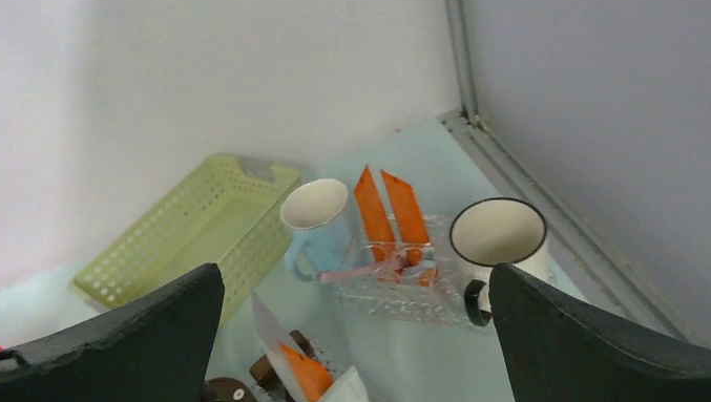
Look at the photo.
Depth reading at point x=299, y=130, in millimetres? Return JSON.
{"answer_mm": 762}
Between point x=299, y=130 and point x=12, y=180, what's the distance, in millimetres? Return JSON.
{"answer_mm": 454}
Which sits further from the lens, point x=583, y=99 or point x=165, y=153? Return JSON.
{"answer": "point x=165, y=153"}
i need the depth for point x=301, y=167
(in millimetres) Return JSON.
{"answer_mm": 803}
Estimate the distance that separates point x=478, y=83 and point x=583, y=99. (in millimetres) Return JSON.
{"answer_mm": 272}
